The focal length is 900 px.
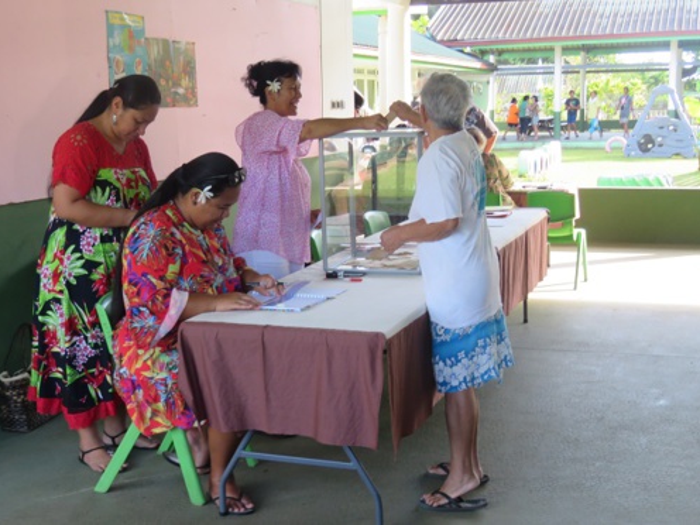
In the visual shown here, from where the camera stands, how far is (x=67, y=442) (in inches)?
157

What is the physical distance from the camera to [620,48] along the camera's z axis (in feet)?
51.0

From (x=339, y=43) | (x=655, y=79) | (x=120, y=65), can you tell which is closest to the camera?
(x=120, y=65)

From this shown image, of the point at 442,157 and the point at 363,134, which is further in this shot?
the point at 363,134

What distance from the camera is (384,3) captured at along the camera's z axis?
993cm

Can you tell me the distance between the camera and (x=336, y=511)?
127 inches

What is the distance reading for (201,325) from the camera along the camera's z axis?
2922 mm

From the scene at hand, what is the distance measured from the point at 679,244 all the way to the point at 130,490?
6.72 metres

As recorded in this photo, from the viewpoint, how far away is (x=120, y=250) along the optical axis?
10.2ft

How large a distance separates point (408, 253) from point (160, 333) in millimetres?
1400

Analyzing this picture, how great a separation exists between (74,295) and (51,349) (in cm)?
25

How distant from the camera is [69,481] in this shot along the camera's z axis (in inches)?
140

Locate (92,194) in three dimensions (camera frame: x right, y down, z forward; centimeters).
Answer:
(-100, -26, 348)

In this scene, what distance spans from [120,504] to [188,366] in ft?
2.41

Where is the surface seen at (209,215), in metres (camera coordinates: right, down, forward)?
(-0.48, -0.16, 3.09)

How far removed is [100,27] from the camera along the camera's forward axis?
15.2 ft

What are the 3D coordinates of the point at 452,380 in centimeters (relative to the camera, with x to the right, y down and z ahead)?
(36, 41, 311)

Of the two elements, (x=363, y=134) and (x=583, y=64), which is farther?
(x=583, y=64)

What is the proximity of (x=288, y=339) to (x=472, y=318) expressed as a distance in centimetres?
65

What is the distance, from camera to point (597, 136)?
633 inches

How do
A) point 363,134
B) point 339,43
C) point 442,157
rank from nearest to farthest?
point 442,157 → point 363,134 → point 339,43

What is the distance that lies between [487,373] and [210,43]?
11.6ft

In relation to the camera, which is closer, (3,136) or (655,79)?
(3,136)
